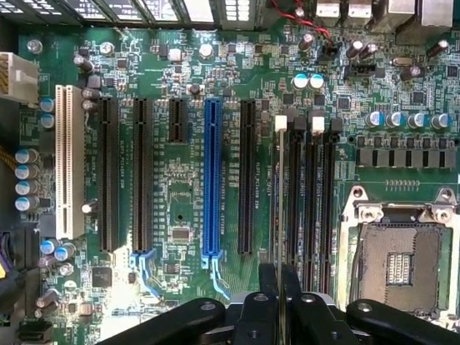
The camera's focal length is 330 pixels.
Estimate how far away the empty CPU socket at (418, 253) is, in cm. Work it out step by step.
Actual span ~ 7.0 cm
Endpoints: (349, 243), (457, 260)
Span in pixels = sqrt((457 - 349)**2 + (260 - 243)**2) = 109 px
Distance = focal length * actual span / span in pixels = 330 * 7.0 / 109 = 21.2 cm
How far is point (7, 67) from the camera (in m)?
0.168
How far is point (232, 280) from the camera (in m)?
0.201
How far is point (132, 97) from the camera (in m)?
0.194
